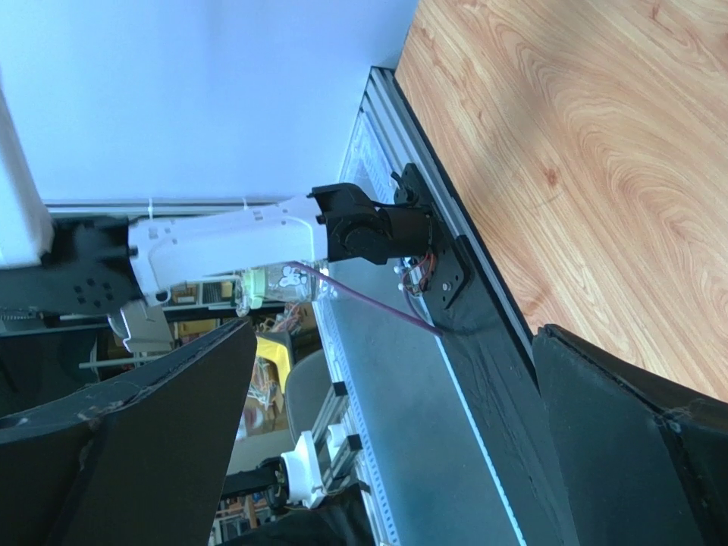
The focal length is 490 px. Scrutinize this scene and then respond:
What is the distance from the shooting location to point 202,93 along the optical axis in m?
0.75

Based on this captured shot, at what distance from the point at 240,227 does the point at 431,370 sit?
1.013 ft

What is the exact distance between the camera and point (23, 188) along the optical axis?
0.41 metres

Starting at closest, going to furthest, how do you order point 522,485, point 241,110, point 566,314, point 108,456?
point 108,456 → point 566,314 → point 522,485 → point 241,110

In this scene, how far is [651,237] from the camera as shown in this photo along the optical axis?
1.084 feet

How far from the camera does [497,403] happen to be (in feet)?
1.66

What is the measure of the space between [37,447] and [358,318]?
0.83m

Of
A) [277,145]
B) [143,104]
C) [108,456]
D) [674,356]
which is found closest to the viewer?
[108,456]

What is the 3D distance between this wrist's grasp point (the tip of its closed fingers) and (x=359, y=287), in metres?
0.73

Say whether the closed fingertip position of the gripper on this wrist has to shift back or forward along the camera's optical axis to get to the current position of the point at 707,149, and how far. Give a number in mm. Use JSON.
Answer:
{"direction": "forward", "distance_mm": 140}

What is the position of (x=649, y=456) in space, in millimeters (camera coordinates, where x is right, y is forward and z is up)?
(47, 77, -30)

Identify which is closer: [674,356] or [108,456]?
[108,456]

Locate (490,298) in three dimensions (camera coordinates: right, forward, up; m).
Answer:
(0.135, 0.512, -0.027)

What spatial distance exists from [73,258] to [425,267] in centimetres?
38.4

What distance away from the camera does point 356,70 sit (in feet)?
2.57

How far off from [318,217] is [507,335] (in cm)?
23.6

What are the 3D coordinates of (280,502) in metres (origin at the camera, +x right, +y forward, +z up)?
(-0.192, 1.145, -0.532)

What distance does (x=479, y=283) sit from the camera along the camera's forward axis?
1.731 feet

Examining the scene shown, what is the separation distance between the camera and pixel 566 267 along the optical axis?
0.41 m

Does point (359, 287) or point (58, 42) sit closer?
point (58, 42)

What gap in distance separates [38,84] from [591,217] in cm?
72.4

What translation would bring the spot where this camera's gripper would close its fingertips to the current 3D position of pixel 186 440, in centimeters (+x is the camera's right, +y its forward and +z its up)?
(-4.6, -4.4, -1.9)

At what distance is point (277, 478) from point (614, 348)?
984 millimetres

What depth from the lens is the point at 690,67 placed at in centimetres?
29.6

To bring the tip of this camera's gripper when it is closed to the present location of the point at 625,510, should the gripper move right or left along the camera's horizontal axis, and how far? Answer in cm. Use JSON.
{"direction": "right", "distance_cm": 3.9}

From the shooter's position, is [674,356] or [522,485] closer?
[674,356]

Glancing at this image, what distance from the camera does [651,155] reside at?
0.33 metres
